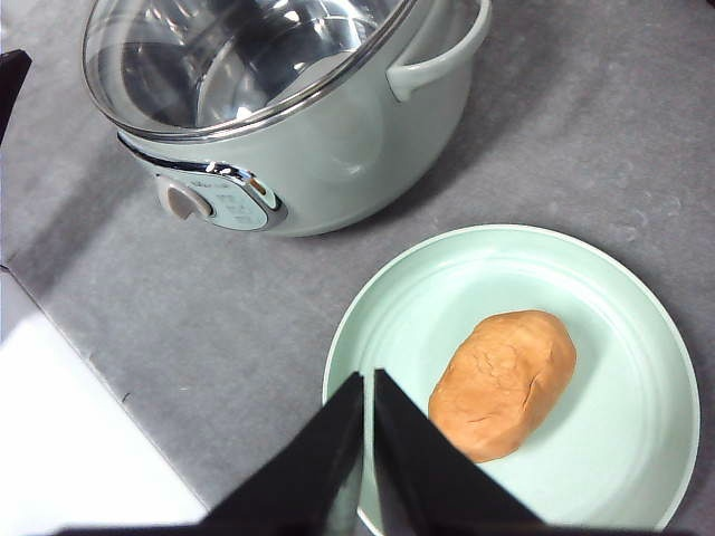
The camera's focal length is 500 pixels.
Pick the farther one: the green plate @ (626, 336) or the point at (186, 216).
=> the point at (186, 216)
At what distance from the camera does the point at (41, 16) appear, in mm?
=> 659 mm
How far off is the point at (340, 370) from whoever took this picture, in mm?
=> 316 mm
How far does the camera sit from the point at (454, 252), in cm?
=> 32.7 cm
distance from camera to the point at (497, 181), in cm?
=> 35.7 cm
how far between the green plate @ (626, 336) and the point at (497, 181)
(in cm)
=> 13.4 cm
